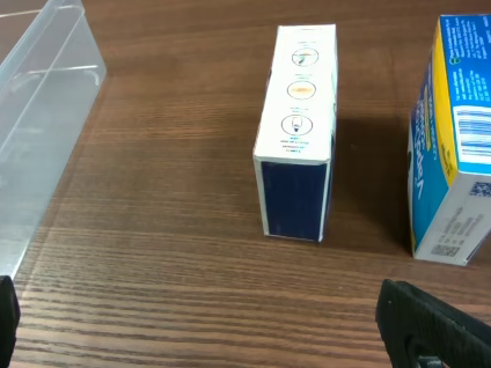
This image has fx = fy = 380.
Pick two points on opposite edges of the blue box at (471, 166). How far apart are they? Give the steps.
True size ~ 12.8 cm
Opposite edges: (471, 15), (471, 258)
Apparent size = 258 - 15 = 243 px
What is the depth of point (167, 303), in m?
0.219
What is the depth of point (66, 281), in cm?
24.1
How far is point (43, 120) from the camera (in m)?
0.274
